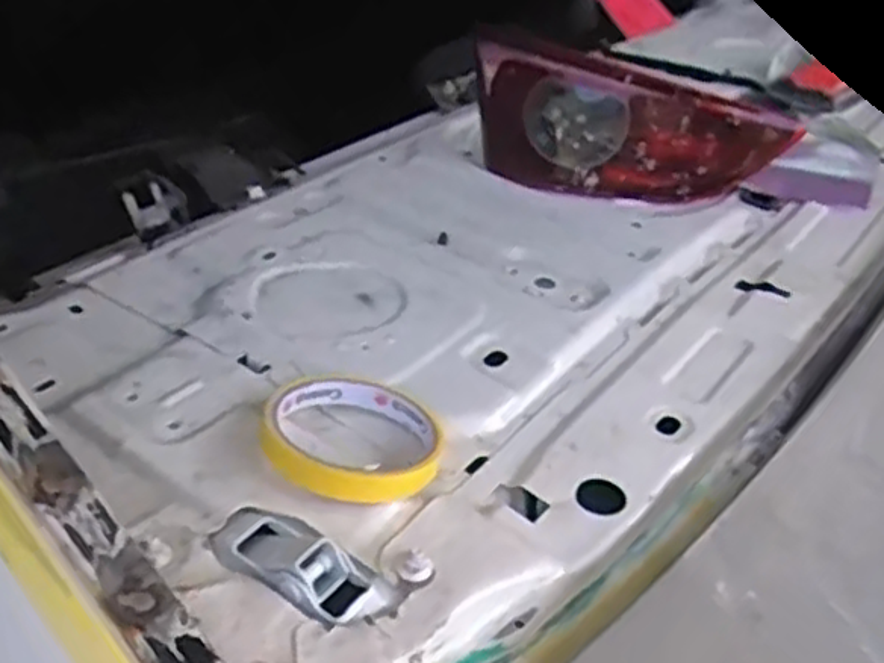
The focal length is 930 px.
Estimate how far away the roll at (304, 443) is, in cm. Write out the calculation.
Edge pixels: (260, 440), (443, 440)
True size ≈ 8.9 cm
Size in the image = 443 - 260 = 183 px
Distance from the camera = focal length × true size / size in the image = 930 × 8.9 / 183 = 45.2 cm
